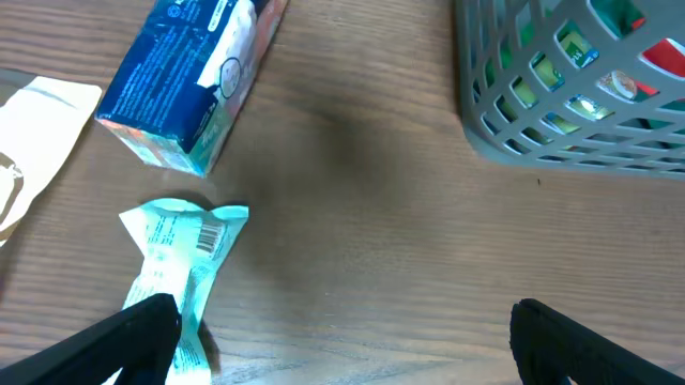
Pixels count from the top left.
### Teleop check — nudging the hand 40 centimeters forward, would it still be short of the packet at (48, 105)?
[A] No [B] Yes
A

### how far left-right is the packet at (48, 105) relative to the hand
[A] left: 21 centimeters [B] right: 21 centimeters
A

### Vertically, in the tool's frame, how far is it from the tool tip's line to the packet at (48, 105)?
[A] up: 2 centimeters [B] down: 2 centimeters
A

